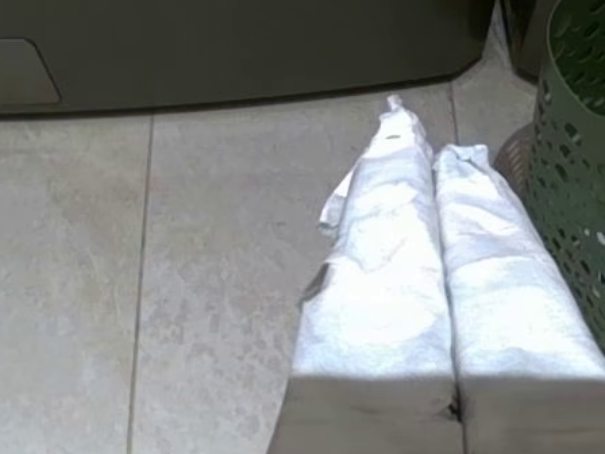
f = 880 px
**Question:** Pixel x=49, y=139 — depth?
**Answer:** 95.8 cm

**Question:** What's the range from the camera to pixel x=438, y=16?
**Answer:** 85.9 cm

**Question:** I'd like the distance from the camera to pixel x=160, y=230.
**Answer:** 90.9 cm

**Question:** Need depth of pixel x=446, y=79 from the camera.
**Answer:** 97.5 cm

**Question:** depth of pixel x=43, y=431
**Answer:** 82.1 cm

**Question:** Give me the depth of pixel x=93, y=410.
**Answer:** 82.9 cm

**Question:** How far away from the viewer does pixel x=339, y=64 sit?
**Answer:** 91.0 cm

